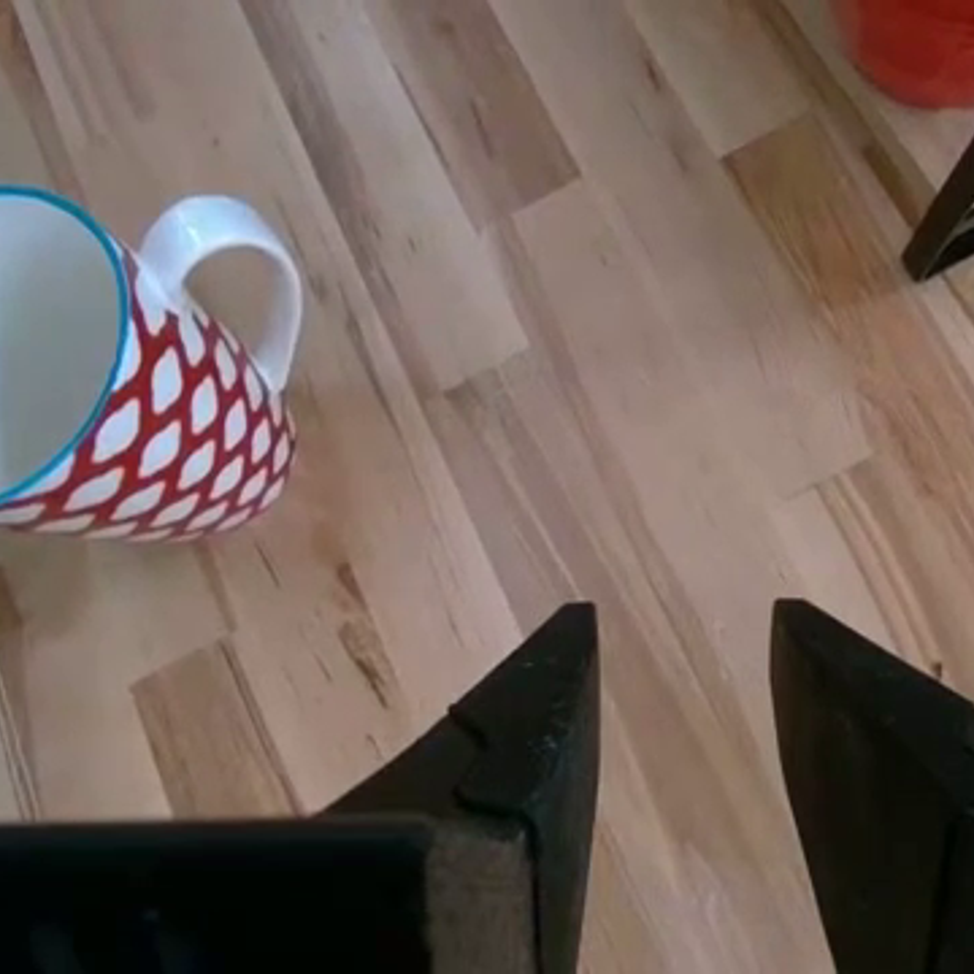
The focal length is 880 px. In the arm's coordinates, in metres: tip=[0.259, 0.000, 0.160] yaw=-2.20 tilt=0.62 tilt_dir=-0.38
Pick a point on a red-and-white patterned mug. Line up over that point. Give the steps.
Red-and-white patterned mug: pixel (47, 404)
Spot straight below the gripper: (740, 675)
Gap right in the image ~ -0.192 m
Gap up in the image ~ 0.074 m
Image right, in the arm's axes = (cos(yaw), sin(yaw)) = (cos(-2.20), sin(-2.20)) = (-0.589, -0.808)
Image up, in the arm's axes = (-sin(yaw), cos(yaw)) = (0.808, -0.589)
Move = gap right * image right + gap up * image up = -0.192 * (-0.589, -0.808) + 0.074 * (0.808, -0.589) = (0.173, 0.112) m
New position = tip + move = (0.259, 0.000) + (0.173, 0.112) = (0.432, 0.112) m
Distance to move = sqrt(0.173**2 + 0.112**2) = 0.206 m
Lined up already (within 0.02 m)? 0.206 >= 0.02, so no
